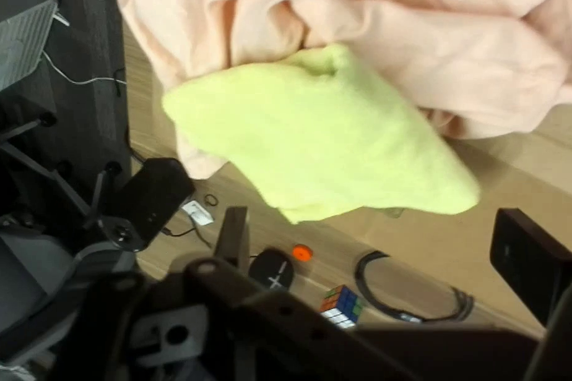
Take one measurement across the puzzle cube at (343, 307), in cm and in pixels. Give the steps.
Physical size ≈ 8.0 cm
Opposite edges: (325, 295), (358, 317)
Apparent size = √((358 - 325)² + (317 - 295)²) = 40 px
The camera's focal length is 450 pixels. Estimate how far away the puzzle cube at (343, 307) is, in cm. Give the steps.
Depth = focal length × physical size / apparent size = 450 × 8.0 / 40 = 90.0 cm
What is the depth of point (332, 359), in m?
0.077
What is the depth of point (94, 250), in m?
2.009
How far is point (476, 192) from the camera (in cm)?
28.4
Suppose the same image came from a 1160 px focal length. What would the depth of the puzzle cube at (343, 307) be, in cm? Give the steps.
Depth = focal length × physical size / apparent size = 1160 × 8.0 / 40 = 232.0 cm
